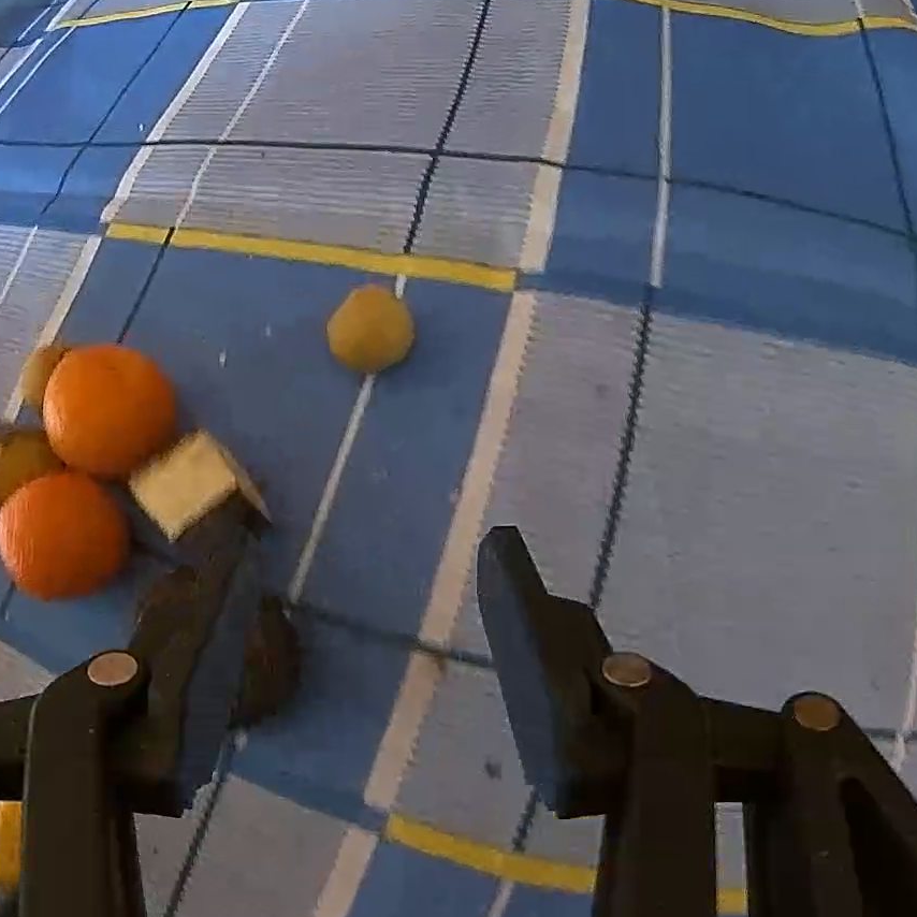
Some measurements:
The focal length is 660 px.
Between saying the blue checked cloth located at 819,297 is on the photo's right and saying it is on the photo's left, which is the mistake, the second or the first?
A: the first
B: the second
B
To centre the blue checked cloth located at 819,297 in the next shot, should the wrist yaw right or left?
A: left
B: right
B
